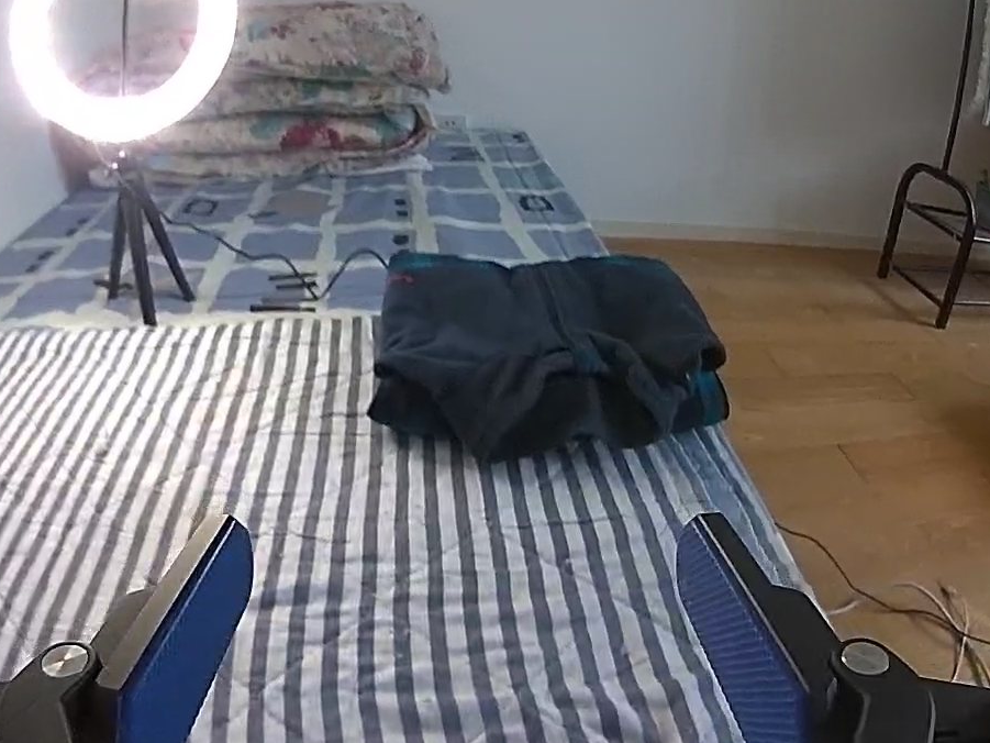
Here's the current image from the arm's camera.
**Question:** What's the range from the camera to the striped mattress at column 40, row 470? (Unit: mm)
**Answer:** Roughly 479mm from the viewpoint.

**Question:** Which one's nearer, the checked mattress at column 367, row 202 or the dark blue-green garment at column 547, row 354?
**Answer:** Closer: the dark blue-green garment

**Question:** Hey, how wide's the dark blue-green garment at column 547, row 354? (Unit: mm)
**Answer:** I'd put it at 285mm.

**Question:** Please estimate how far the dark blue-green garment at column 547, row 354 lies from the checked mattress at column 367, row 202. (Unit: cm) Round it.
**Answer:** I get 71cm.

